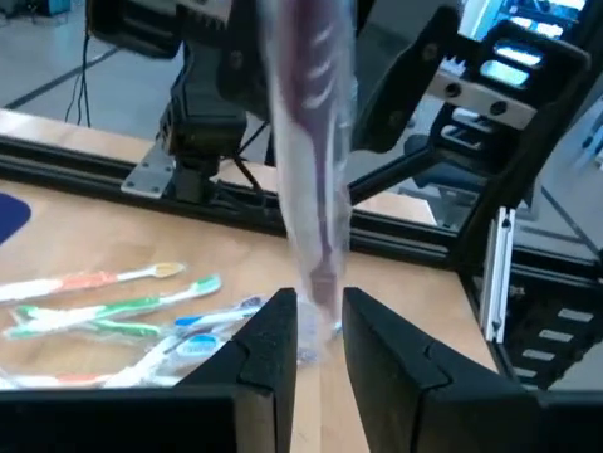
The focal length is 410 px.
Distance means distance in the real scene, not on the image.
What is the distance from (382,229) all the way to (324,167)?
0.472 m

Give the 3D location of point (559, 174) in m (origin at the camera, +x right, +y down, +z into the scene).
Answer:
(2.057, -0.416, 3.342)

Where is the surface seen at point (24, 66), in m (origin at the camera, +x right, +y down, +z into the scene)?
(-2.047, -1.184, 2.879)

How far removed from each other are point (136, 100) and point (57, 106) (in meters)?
0.496

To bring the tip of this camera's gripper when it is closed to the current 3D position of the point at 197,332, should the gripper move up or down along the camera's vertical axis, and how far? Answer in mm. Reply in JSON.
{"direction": "down", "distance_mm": 65}

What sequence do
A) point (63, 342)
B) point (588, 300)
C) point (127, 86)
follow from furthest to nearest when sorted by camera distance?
point (127, 86) → point (588, 300) → point (63, 342)

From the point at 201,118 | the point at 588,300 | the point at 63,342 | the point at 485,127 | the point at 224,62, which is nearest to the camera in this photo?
the point at 224,62

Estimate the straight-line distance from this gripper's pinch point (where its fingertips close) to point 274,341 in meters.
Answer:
0.037

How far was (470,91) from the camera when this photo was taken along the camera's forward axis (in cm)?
16.2

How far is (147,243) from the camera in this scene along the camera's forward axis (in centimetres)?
44.6

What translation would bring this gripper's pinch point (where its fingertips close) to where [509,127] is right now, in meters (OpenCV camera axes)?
(0.082, -0.061, 0.063)

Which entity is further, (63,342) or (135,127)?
(135,127)

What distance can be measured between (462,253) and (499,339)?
114 millimetres

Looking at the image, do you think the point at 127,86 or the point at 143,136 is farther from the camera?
the point at 127,86

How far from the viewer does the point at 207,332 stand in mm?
325

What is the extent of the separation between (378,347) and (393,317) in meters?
0.012

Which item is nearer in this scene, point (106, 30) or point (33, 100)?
point (106, 30)

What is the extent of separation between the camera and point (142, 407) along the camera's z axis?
3.5 cm

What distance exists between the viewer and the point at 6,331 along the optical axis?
32.0 cm

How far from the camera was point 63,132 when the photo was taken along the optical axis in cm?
58.7

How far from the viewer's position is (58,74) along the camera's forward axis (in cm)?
288.4

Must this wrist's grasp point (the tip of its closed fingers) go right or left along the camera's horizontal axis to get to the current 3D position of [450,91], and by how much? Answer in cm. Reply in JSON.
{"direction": "right", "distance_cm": 5.5}

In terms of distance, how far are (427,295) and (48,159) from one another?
1.669 feet

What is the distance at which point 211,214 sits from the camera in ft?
1.635

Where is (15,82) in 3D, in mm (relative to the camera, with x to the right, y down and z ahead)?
(-1945, -980, 2647)

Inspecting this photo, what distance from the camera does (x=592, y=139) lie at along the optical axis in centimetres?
388.7

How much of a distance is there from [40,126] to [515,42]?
64.2 centimetres
